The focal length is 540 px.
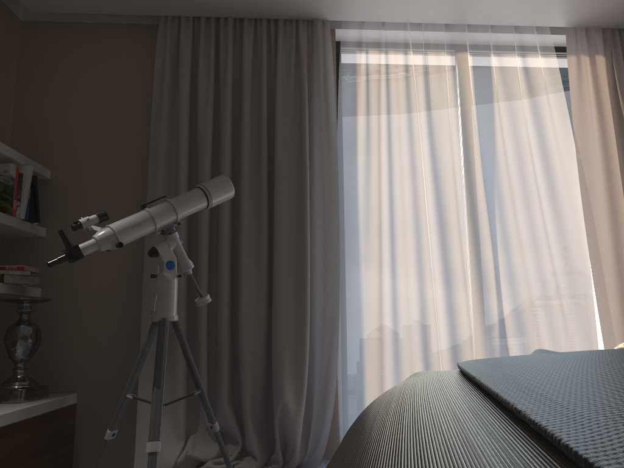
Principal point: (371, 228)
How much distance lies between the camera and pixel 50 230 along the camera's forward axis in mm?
2935

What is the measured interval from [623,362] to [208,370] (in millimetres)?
2369

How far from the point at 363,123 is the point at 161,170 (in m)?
1.17

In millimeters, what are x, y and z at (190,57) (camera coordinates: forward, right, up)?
(3073, -1034, 981)

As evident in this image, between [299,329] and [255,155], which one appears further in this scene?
[255,155]

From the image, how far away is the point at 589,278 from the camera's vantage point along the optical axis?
3.12 meters

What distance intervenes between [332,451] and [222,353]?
0.80 meters

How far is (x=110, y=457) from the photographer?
109 inches

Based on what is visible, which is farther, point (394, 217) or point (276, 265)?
point (394, 217)

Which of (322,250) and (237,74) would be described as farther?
(237,74)

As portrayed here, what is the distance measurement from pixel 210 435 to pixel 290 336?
619mm

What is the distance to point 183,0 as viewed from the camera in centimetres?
298

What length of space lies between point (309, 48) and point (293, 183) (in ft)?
2.84

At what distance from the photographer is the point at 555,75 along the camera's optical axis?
132 inches

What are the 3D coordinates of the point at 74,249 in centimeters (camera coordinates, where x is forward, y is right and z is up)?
(199, -110, -8)

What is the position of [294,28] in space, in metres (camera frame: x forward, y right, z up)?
(3.18, -0.45, 1.19)

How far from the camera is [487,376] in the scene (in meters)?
0.81

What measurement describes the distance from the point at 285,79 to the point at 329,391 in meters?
1.76

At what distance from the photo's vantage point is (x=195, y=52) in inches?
124

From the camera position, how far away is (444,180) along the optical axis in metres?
3.09

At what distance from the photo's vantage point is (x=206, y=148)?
9.64 feet

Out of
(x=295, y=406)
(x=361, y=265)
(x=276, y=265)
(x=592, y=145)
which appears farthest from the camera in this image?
(x=592, y=145)

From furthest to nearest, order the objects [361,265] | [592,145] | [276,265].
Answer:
[592,145] → [361,265] → [276,265]
